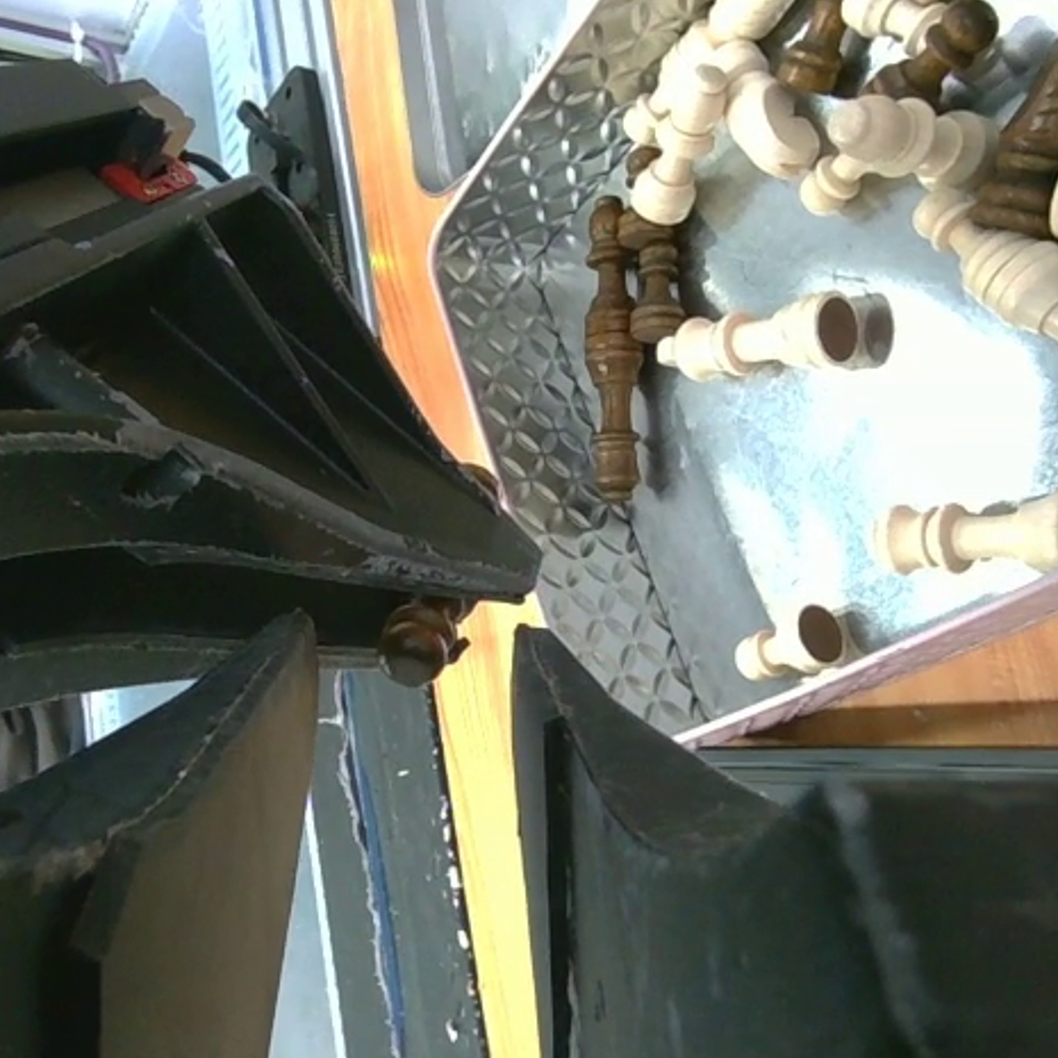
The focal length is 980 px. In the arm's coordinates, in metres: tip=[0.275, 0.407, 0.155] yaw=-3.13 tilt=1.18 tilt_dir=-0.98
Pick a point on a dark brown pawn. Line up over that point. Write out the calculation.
Dark brown pawn: pixel (1052, 126)
Where the gripper would land: (411, 637)
Offset right in the picture ≈ 0.045 m
Offset up in the picture ≈ 0.091 m
Picture right, in the arm's axes = (cos(yaw), sin(yaw)) = (cos(-3.13), sin(-3.13)) = (-1.000, -0.012)
Picture up, in the arm's axes = (-sin(yaw), cos(yaw)) = (0.012, -1.000)
Move = offset right * picture right + offset up * picture up = 0.045 * (-1.000, -0.012) + 0.091 * (0.012, -1.000) = (-0.044, -0.092) m
Goal = tip + move = (0.275, 0.407) + (-0.044, -0.092) = (0.231, 0.315) m
Length of the move = sqrt((-0.044)^2 + (-0.092)^2) = 0.102 m
Lined up before the move (within 0.02 m)? 0.102 >= 0.02, so no
